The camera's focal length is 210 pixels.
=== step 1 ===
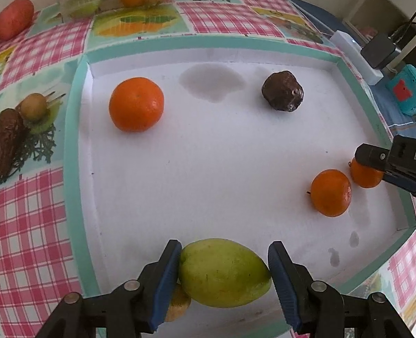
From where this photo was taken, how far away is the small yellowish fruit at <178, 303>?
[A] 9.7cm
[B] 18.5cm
A
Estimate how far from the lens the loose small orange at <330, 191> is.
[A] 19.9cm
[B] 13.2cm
B
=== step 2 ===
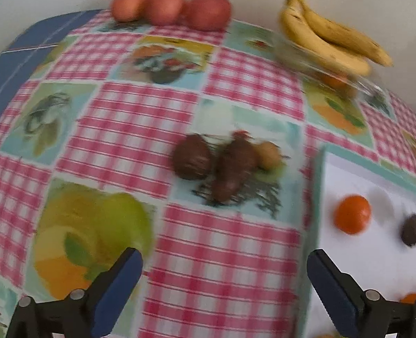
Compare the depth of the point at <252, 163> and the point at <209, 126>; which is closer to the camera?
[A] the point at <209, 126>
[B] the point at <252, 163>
B
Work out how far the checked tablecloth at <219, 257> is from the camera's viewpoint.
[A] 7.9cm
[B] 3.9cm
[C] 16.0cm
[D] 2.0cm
C
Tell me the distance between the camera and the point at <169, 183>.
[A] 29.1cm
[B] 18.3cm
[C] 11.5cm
B
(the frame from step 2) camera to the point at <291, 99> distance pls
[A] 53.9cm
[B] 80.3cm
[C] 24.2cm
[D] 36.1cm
C
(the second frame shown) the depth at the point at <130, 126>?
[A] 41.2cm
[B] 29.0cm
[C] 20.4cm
C
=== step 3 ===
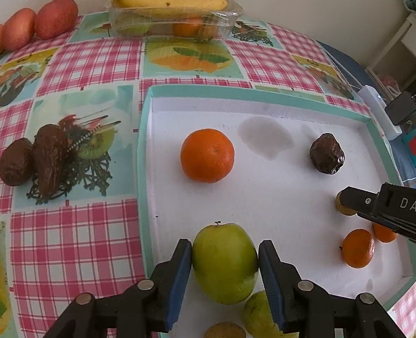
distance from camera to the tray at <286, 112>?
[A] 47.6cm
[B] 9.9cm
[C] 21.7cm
C
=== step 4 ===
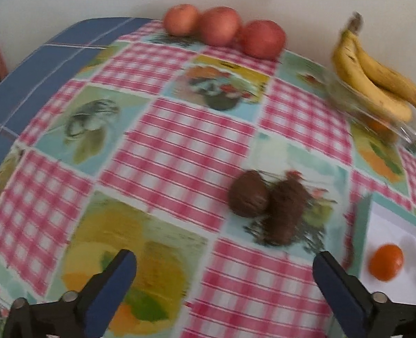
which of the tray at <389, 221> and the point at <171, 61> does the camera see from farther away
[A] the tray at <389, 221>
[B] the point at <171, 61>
B
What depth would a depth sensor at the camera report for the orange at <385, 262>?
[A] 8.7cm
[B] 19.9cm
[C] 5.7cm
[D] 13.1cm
D
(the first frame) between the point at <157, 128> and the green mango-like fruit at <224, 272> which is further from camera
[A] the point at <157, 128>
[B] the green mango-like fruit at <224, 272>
A
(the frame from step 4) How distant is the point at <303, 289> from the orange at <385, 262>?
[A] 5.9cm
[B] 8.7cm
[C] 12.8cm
B
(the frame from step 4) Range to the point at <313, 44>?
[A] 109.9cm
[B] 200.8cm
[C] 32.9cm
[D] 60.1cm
C
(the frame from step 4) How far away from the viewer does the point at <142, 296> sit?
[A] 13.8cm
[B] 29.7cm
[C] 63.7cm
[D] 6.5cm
A
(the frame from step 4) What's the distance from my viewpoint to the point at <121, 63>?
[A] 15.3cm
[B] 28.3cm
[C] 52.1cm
B
